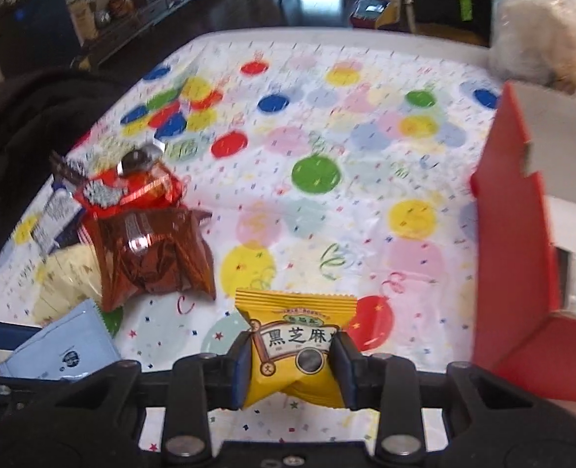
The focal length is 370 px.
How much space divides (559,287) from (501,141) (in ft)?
0.388

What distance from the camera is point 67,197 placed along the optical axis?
0.315m

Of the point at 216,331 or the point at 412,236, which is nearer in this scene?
the point at 216,331

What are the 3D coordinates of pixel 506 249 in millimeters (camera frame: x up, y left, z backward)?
(-8, -135, -200)

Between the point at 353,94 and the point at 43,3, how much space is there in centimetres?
223.4

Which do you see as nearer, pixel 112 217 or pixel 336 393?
pixel 336 393

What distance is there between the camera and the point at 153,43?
2578 mm

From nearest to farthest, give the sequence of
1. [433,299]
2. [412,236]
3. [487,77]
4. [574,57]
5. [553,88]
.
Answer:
[433,299] < [412,236] < [574,57] < [553,88] < [487,77]

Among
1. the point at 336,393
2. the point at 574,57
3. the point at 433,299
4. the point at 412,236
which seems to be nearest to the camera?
the point at 336,393

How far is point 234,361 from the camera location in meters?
0.101

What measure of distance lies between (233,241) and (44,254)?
0.184m

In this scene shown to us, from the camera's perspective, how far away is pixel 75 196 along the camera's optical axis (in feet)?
1.045

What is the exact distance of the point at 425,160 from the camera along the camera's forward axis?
13.31 inches

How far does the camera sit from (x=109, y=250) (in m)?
0.244

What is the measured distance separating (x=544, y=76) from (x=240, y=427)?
20.65 inches

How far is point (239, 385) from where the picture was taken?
98mm

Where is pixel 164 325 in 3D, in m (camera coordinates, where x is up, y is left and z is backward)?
(-0.066, 0.091, -0.253)

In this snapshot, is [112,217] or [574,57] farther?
[574,57]

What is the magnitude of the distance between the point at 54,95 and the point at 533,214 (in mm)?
611

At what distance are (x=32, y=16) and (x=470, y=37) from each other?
8.010ft

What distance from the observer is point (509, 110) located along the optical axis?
225 millimetres

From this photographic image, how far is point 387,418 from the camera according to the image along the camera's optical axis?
6.4 cm

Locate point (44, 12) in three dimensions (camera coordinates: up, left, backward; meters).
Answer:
(1.343, 1.449, -1.525)
